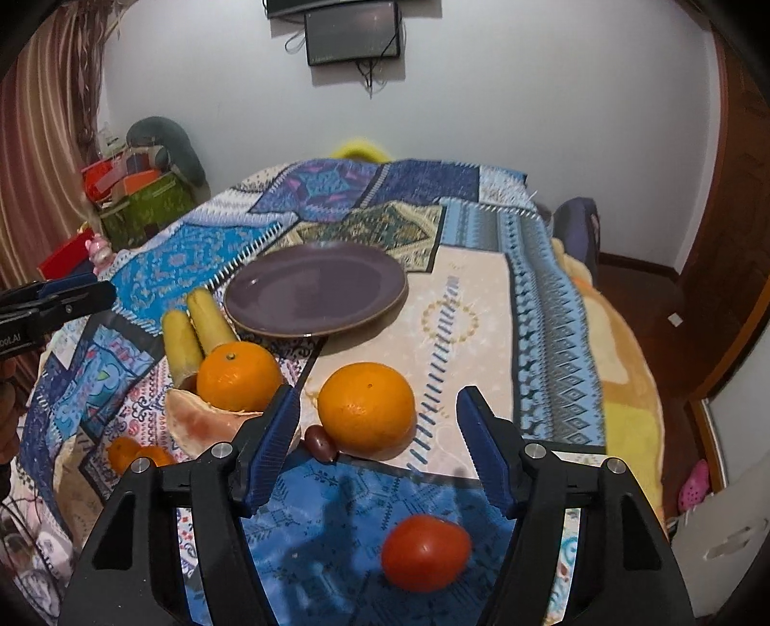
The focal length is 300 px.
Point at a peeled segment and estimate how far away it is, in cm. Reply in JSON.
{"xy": [196, 424], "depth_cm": 16.9}
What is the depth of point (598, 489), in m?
0.052
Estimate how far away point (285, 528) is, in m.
0.145
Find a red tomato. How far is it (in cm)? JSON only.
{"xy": [426, 551], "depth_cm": 11.2}
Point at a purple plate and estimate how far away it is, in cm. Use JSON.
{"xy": [311, 290], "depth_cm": 32.1}
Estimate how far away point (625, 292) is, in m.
1.195
